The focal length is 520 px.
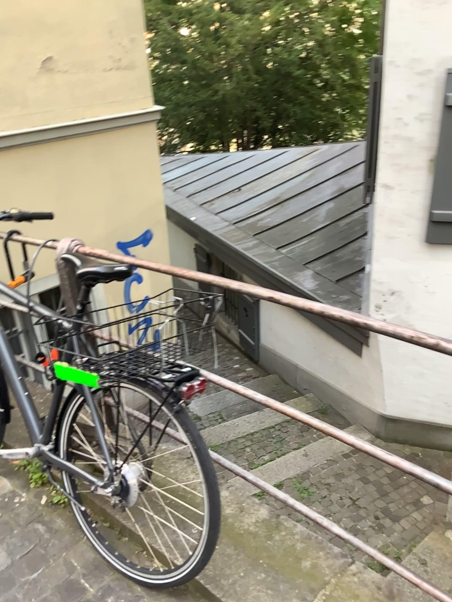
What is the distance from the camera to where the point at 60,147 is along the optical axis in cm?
417

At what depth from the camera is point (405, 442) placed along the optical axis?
4.69 meters

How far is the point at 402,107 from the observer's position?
3.56 metres

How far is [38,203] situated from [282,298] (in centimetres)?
342

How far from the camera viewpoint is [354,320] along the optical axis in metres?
1.10

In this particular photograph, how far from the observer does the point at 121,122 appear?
14.7 ft

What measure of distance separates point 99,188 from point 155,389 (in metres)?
3.39

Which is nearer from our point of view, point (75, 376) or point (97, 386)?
point (75, 376)

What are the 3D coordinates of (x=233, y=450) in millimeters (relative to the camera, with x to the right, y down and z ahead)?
(73, 1348, 4695)

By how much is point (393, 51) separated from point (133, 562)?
3368 mm

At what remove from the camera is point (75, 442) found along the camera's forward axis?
7.05 feet

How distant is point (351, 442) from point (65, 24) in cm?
395

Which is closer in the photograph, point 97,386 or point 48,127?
point 97,386

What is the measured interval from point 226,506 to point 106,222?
3.33m

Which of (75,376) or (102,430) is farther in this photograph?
(102,430)

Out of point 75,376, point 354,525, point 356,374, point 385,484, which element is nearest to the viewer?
point 75,376

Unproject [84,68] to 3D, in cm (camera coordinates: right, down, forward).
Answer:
(-113, -186, 413)

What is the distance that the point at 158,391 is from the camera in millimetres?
1533

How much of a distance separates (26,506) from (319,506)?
2.59 m

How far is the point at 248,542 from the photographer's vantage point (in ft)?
5.70

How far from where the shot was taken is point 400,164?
3717mm

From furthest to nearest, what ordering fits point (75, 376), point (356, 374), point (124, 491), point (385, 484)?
point (356, 374)
point (385, 484)
point (124, 491)
point (75, 376)

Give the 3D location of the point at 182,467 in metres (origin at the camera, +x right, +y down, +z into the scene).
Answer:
(-0.18, 0.68, 2.12)
